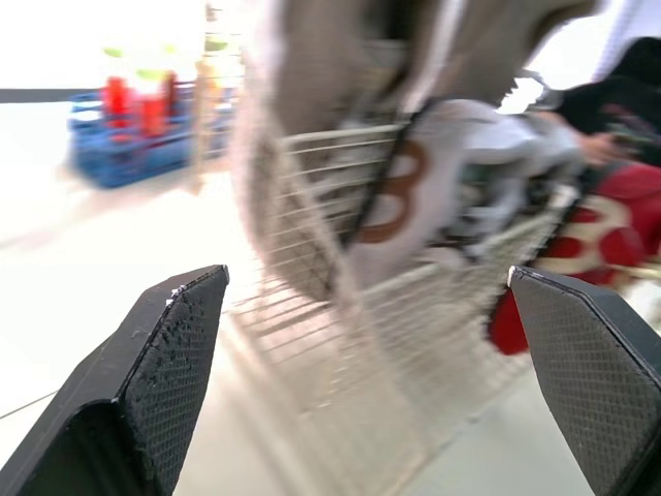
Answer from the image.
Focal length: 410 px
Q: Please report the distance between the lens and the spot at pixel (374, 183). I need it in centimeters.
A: roughly 24.0 centimeters
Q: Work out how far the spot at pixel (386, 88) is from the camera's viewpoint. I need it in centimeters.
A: roughly 22.6 centimeters
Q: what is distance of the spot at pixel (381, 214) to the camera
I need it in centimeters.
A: roughly 24.1 centimeters
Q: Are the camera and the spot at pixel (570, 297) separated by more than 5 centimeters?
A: yes
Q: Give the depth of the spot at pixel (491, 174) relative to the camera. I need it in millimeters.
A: roughly 223 millimeters
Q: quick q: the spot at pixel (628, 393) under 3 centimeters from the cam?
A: no
